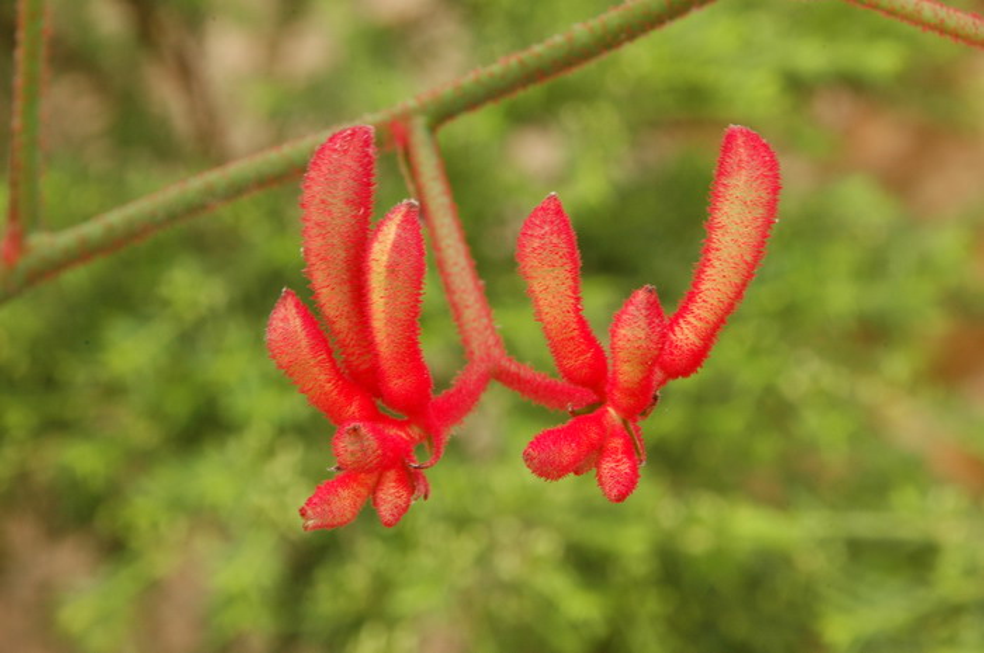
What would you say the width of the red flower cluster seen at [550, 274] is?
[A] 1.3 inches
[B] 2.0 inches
B
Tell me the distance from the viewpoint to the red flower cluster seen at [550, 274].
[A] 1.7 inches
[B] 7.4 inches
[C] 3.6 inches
B
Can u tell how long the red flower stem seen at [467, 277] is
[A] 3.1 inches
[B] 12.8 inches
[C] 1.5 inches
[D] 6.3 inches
C
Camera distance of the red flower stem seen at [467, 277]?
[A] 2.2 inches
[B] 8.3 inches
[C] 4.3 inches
B
